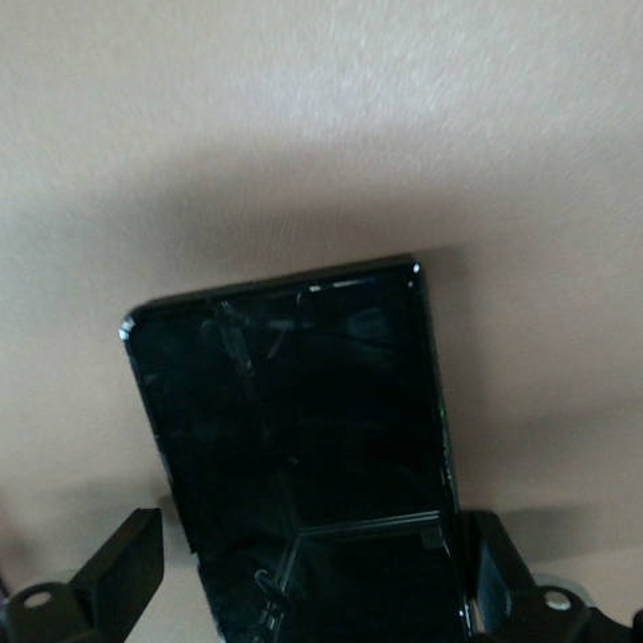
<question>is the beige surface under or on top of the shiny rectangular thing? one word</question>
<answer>Under</answer>
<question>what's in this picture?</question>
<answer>A glossy black rectangular object that looks like a phone lies on a plain beige surface, with black gripper jaws at the bottom edge.</answer>
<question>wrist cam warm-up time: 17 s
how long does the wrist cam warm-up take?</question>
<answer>17 seconds</answer>
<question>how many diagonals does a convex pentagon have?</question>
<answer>A convex pentagon has five diagonals.</answer>
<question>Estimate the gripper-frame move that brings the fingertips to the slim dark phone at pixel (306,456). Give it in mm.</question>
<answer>Left 0 millimeters, up 35 millimeters, back 37 millimeters</answer>
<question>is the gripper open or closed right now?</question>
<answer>It's open, with the two jaws spread apart.</answer>
